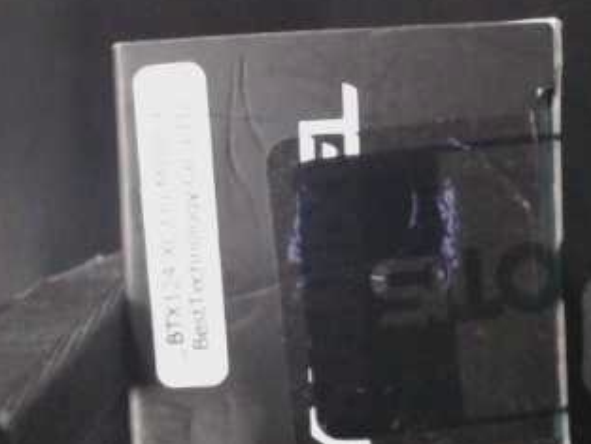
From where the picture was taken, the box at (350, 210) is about 0.128 m away.
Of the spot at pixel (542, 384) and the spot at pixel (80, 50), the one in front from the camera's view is the spot at pixel (542, 384).
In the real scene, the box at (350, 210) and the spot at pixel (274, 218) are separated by 0.008 m, point to point.
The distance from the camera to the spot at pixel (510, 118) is 0.126 m.
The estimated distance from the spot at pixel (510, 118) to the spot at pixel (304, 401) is 0.036 m.
